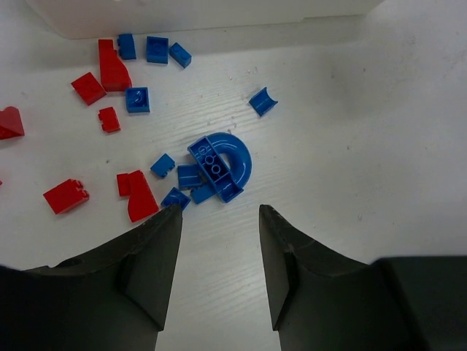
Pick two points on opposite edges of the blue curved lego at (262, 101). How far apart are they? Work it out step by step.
Real size ≈ 1.7 cm
Edge pixels: (256, 93), (269, 110)
Size in pixels = sqrt((269 - 256)^2 + (110 - 93)^2) = 21 px
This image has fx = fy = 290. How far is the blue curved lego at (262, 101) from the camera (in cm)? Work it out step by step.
Depth = focal length * real size / size in pixels = 290 * 1.7 / 21 = 23.5 cm
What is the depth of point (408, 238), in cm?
24.9
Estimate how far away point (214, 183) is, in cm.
20.3
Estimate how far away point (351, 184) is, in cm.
24.2
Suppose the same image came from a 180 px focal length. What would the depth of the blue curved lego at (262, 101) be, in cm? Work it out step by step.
Depth = focal length * real size / size in pixels = 180 * 1.7 / 21 = 14.6 cm
